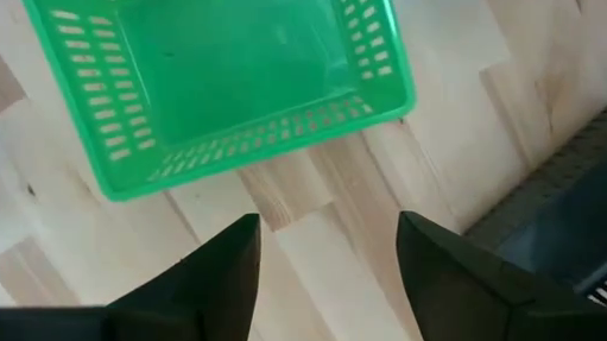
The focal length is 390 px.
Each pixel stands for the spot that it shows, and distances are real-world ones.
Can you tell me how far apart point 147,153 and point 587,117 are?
25.9 cm

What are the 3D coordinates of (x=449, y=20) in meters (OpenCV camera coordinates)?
(0.084, -0.086, 0.221)

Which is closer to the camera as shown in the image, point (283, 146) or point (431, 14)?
point (283, 146)

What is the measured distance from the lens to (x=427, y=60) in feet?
0.739

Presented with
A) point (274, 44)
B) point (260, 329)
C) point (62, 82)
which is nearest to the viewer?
point (62, 82)

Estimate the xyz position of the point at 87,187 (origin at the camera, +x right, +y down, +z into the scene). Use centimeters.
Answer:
(-13.8, 1.1, 23.9)

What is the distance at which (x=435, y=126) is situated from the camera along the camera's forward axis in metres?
0.233

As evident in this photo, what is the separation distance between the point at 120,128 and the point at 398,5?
6.66 inches

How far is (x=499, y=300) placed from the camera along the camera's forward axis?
6.2 cm

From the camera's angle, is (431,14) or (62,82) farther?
(431,14)

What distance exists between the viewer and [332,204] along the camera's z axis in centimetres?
24.2

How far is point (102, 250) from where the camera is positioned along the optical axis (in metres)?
0.247

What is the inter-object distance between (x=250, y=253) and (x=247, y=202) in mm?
156

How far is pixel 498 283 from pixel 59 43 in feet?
0.647

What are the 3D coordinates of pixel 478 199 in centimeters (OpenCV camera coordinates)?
(10.8, 1.8, 24.2)

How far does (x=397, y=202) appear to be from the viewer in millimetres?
242

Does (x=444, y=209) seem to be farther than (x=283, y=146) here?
Yes

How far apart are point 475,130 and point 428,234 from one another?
0.168m

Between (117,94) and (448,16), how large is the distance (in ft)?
0.628

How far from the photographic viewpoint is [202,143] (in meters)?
0.224

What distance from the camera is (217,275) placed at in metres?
0.068

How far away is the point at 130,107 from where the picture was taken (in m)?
0.211

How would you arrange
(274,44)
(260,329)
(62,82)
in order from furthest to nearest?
1. (260,329)
2. (274,44)
3. (62,82)
